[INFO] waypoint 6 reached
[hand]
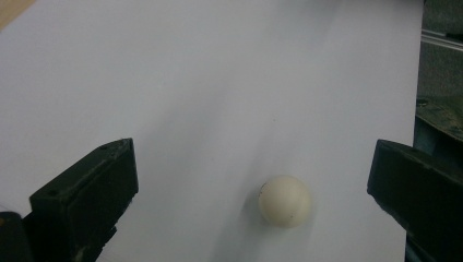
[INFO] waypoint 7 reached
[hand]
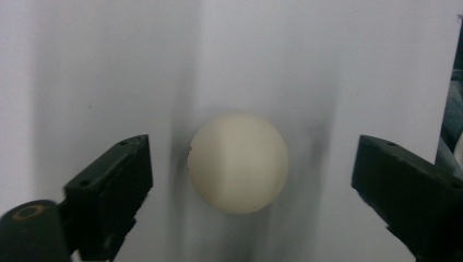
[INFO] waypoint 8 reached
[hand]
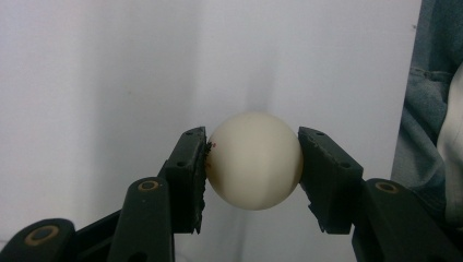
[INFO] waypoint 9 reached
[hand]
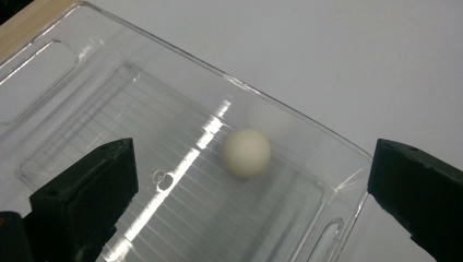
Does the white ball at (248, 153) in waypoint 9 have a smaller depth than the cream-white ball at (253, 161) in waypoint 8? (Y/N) N.
